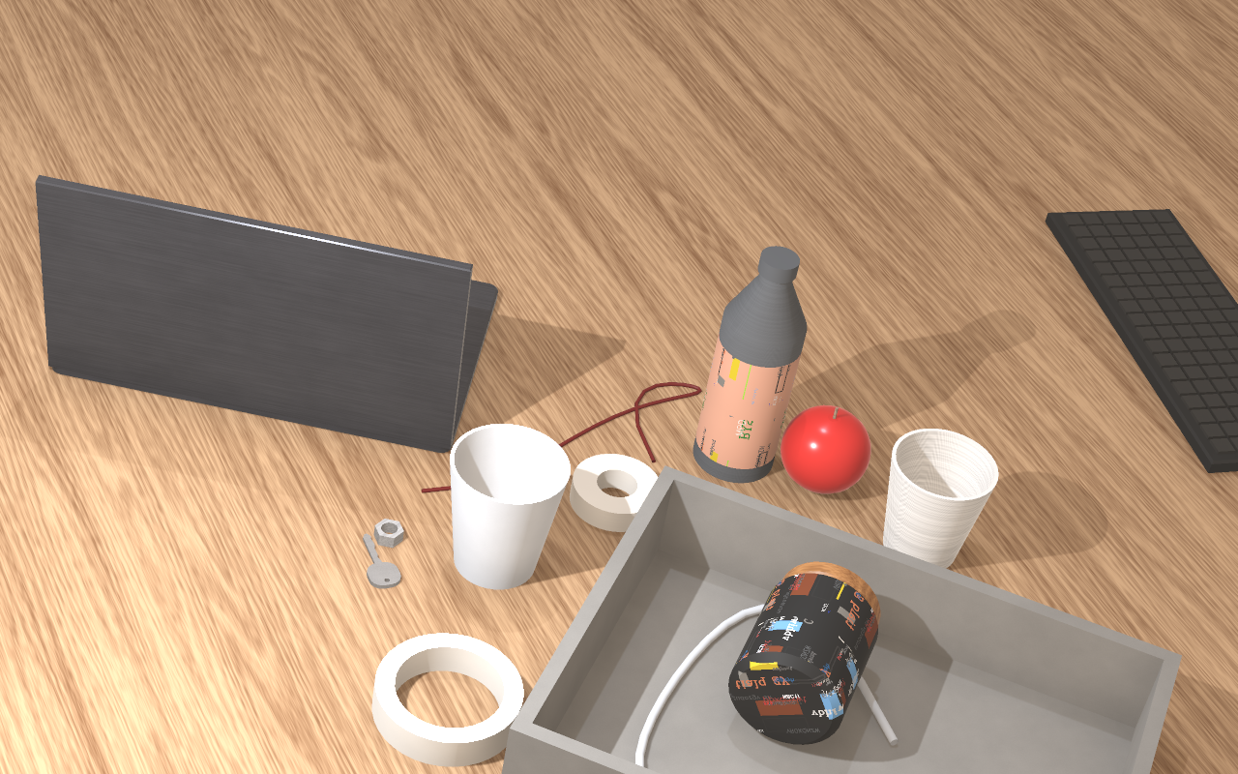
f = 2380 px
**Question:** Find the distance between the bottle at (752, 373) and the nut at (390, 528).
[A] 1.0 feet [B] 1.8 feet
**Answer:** [A]

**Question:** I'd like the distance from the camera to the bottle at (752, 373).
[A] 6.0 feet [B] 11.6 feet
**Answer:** [A]

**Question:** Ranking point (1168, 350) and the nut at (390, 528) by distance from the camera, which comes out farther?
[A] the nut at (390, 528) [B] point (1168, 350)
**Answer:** [B]

